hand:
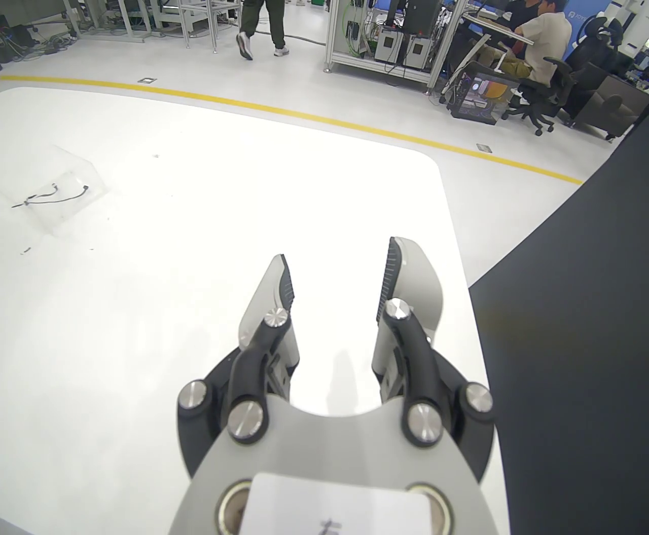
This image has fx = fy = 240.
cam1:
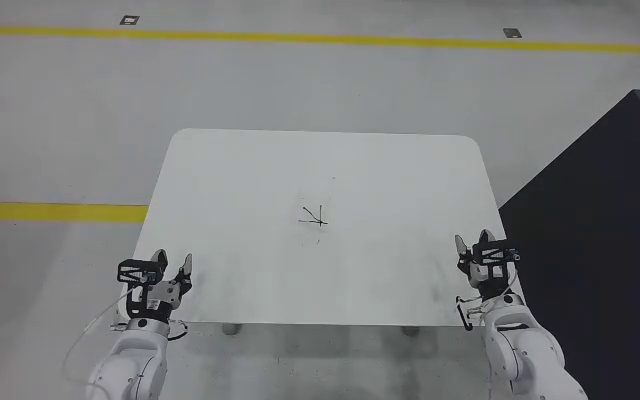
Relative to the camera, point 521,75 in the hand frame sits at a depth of 2.15 meters.
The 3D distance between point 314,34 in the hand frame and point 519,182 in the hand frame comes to 3.61 meters.
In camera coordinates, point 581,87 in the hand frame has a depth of 2.28 meters.
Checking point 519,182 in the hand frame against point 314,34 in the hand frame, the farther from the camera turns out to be point 314,34 in the hand frame.
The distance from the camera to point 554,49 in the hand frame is 1.93 meters.
